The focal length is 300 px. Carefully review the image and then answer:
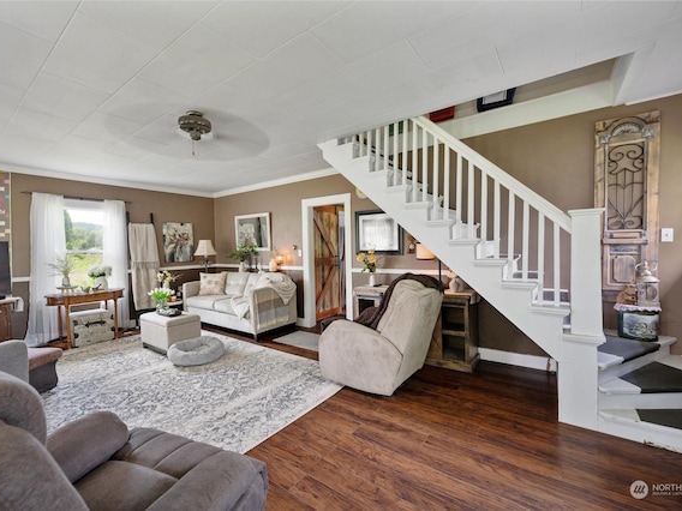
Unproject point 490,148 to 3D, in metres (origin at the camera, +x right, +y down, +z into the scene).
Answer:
(1.70, -1.23, 3.49)

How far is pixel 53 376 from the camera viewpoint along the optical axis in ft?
9.48

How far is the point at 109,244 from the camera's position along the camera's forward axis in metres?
5.03

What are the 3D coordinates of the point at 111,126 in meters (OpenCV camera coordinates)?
(-2.30, -1.29, 2.96)

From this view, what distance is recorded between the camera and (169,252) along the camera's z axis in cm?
586

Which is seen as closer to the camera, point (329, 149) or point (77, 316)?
point (329, 149)

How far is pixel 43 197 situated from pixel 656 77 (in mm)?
7150

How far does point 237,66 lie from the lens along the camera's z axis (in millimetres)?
2091

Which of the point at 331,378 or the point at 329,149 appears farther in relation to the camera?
the point at 329,149

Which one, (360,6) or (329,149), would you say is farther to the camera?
(329,149)

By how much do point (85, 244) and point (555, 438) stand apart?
21.3ft

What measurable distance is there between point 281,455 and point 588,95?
13.5 ft

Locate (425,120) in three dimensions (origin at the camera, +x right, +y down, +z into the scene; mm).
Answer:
(832, -1340, 3012)

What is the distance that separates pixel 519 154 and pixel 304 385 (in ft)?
11.0

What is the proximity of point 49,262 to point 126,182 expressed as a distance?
171 centimetres

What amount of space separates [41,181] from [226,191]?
111 inches

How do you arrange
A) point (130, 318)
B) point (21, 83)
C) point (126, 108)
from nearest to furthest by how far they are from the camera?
point (21, 83), point (126, 108), point (130, 318)

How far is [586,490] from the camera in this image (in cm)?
170

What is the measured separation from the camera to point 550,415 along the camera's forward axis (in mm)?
2391

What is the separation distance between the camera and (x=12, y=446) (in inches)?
22.7

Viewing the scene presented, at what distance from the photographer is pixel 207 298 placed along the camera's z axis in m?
5.19

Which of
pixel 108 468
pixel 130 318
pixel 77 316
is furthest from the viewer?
pixel 130 318

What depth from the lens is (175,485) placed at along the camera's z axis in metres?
0.93
